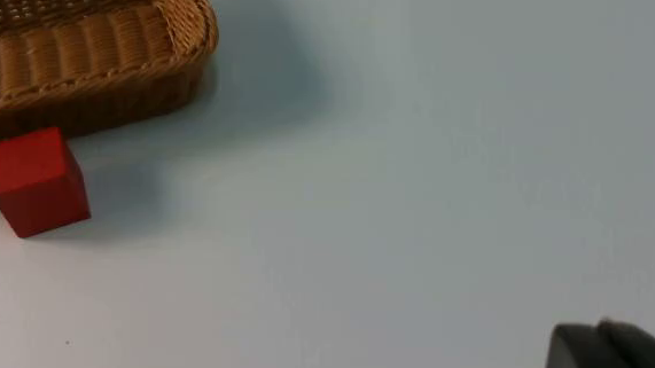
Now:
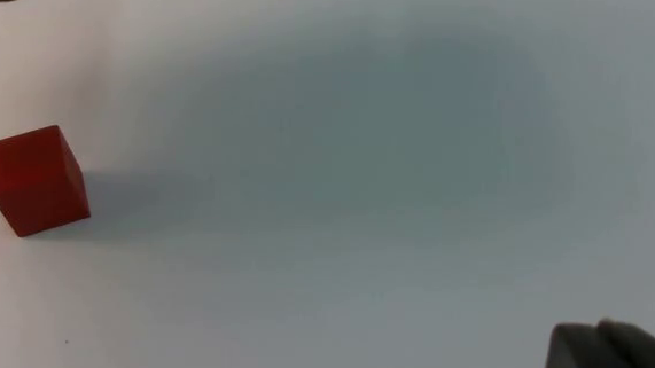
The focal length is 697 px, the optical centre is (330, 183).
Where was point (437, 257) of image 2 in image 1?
[436, 258]
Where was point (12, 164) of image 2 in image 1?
[11, 165]
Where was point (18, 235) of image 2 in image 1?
[19, 236]
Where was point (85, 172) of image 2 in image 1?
[86, 173]
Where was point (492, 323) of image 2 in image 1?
[491, 325]
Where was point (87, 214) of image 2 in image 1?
[87, 216]
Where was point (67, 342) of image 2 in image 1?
[66, 343]
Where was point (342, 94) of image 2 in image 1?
[342, 95]
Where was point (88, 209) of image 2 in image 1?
[89, 210]
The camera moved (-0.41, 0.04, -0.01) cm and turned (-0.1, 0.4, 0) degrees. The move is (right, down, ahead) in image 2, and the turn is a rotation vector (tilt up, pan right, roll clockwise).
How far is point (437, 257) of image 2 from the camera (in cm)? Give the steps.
In image 1: (436, 258)
Lens distortion: small
With the camera's turn undone = (436, 258) rotated by (0.1, -0.4, 0) degrees = (431, 257)
Parallax in x = 431 - 437 = -6 px, too small to triangulate
Depth ≈ 46.2 cm
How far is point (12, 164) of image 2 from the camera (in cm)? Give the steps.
In image 1: (11, 165)
Lens distortion: small
With the camera's turn undone = (11, 165) rotated by (0.1, -0.4, 0) degrees = (5, 164)
Parallax in x = 5 - 12 = -7 px, too small to triangulate
Depth ≈ 46.5 cm
